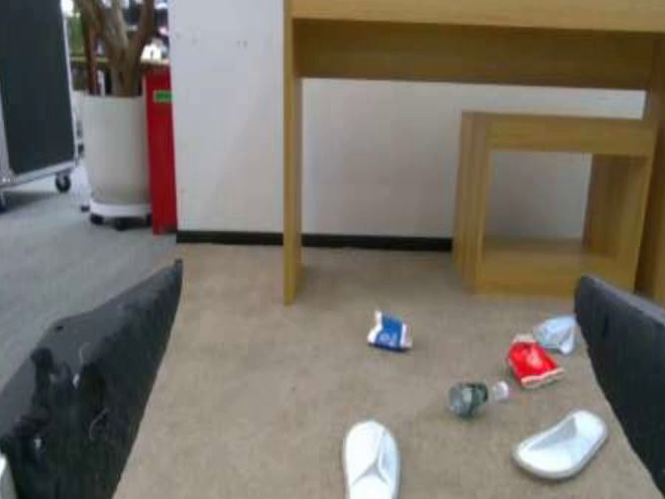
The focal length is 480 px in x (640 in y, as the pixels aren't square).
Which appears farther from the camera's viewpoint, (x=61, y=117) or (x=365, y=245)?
(x=61, y=117)

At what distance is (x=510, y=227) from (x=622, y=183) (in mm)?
484

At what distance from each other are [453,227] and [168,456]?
143.9 cm

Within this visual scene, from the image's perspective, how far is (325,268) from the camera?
192.4 cm

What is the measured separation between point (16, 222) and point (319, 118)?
5.221 ft

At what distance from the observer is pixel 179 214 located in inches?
85.20

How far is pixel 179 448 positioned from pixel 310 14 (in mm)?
993

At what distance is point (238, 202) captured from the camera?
215.6 cm

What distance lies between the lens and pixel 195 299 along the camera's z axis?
1.622m

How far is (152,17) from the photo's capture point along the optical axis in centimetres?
226.9

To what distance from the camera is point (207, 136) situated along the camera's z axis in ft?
6.956

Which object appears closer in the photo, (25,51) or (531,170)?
(531,170)

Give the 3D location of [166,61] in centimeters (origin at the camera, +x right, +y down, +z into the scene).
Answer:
(-74.5, -63.4, 222.4)

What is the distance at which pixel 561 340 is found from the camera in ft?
4.335

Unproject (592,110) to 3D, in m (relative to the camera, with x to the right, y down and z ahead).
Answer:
(1.143, -0.457, 2.123)

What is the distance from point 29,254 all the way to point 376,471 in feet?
5.820

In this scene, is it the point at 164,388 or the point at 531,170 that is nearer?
the point at 164,388

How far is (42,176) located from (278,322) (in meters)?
2.073

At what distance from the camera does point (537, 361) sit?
118.4 centimetres

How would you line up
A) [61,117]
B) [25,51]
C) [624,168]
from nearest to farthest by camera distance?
[624,168] → [25,51] → [61,117]

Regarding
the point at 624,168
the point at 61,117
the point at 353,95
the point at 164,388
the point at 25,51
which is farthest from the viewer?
the point at 61,117

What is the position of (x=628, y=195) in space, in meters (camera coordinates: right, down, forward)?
(1.069, -0.144, 1.721)

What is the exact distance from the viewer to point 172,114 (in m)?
2.240
